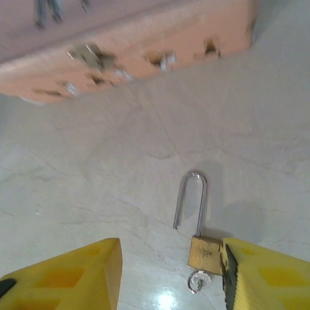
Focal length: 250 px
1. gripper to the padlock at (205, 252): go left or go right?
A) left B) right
B) right
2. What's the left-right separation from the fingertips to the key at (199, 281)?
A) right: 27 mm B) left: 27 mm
A) right: 27 mm
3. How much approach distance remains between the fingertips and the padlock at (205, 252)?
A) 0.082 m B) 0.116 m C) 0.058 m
A) 0.082 m
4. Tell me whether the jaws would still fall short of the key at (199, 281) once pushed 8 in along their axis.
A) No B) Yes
A) No
